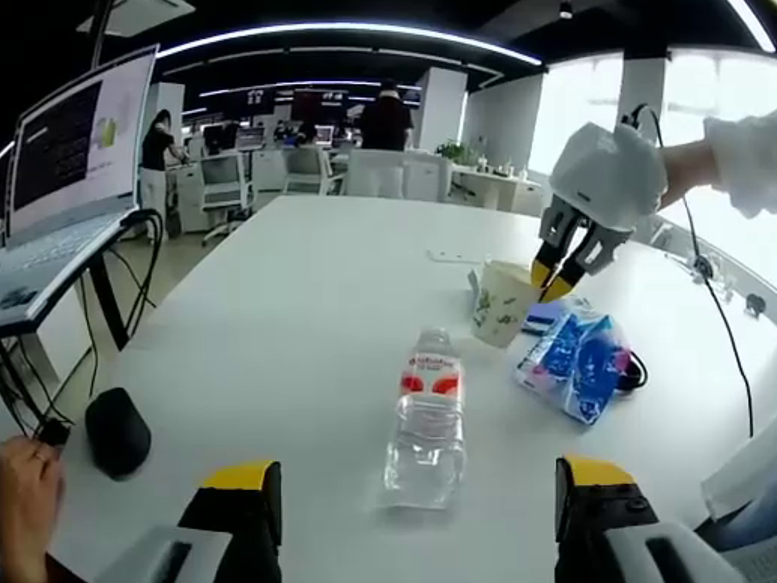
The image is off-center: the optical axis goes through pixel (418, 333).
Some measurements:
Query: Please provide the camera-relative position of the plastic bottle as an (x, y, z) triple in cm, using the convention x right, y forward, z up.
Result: (0.6, 20.0, -8.1)
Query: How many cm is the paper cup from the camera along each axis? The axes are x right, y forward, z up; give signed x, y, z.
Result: (9.0, 31.4, 3.2)
